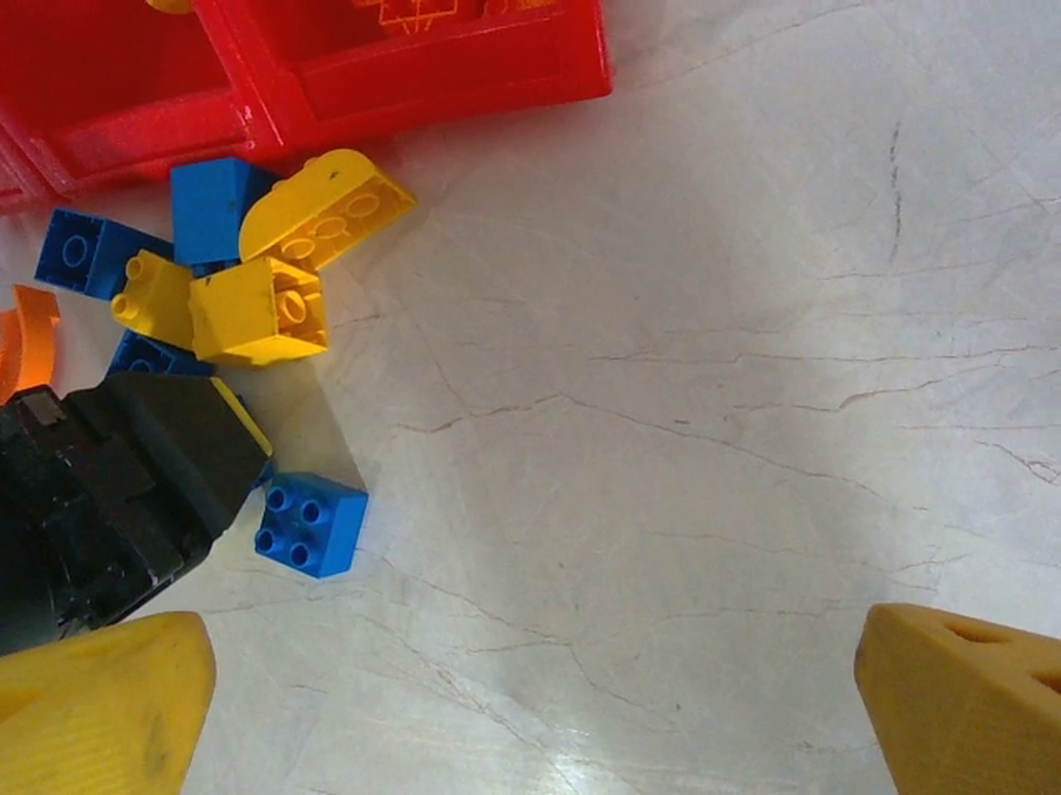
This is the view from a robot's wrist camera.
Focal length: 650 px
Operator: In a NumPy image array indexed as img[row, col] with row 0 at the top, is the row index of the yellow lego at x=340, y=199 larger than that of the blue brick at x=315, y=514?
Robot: No
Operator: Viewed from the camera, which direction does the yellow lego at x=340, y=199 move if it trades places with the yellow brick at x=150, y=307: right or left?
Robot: Left
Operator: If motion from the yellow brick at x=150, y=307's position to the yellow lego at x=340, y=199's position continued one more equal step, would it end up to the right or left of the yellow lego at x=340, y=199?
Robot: Right
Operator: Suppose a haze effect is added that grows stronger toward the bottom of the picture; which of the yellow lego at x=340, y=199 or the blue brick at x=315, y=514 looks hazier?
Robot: The blue brick
